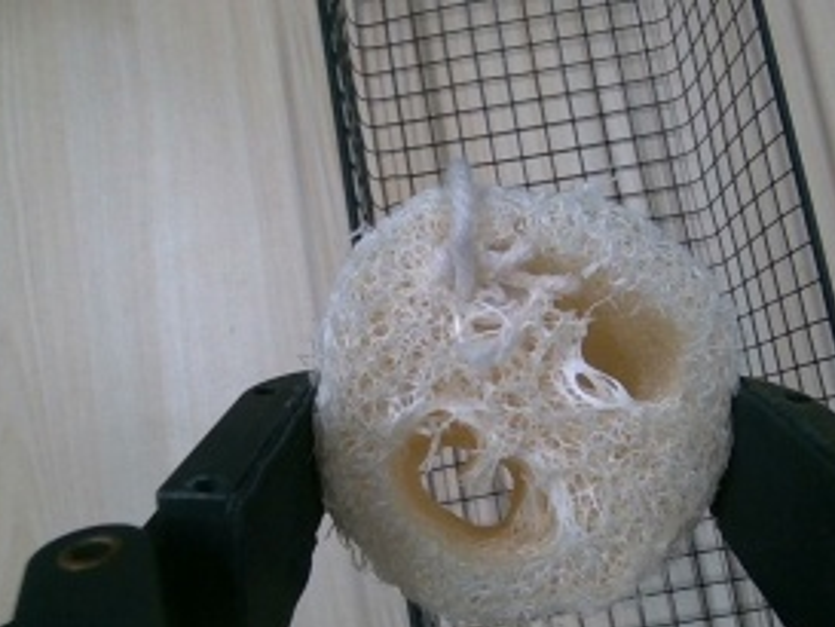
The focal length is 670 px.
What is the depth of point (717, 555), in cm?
27.4
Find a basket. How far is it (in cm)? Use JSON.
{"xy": [610, 96], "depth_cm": 30.1}
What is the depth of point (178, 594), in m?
0.07
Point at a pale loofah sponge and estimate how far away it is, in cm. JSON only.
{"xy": [530, 347], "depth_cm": 8.5}
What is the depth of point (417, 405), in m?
0.08
